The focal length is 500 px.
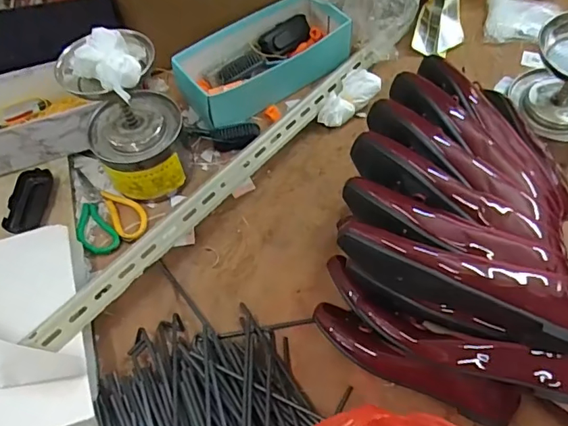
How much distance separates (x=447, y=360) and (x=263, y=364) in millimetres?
227

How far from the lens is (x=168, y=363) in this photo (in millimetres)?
616

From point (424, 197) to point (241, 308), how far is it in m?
0.319

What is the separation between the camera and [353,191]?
1.653 feet

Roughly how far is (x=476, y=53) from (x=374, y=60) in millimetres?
200

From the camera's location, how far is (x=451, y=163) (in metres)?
0.498

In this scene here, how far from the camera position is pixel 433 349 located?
1.968ft

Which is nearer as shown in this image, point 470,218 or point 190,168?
point 470,218

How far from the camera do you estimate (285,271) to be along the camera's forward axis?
2.349 feet

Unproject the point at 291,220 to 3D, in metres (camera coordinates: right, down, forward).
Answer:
(0.012, 0.011, 0.763)

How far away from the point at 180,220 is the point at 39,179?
0.268 meters

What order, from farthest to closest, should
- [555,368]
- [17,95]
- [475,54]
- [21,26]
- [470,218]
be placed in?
[475,54]
[17,95]
[21,26]
[555,368]
[470,218]

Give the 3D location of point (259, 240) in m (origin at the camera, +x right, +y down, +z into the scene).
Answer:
(-0.036, 0.041, 0.745)

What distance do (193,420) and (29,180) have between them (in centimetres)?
46.0

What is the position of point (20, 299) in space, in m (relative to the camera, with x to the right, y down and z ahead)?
(-0.342, 0.113, 0.642)

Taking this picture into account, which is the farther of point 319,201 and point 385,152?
point 319,201

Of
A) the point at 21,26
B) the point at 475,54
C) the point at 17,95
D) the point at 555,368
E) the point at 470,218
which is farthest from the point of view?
the point at 475,54

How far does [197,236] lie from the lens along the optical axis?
74.5cm

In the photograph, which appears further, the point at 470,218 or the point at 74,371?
the point at 74,371

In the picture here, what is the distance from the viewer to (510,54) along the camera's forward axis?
35.50 inches

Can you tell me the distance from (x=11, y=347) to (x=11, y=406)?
0.230 ft

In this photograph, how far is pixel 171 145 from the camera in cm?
71.2

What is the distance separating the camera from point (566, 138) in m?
0.697
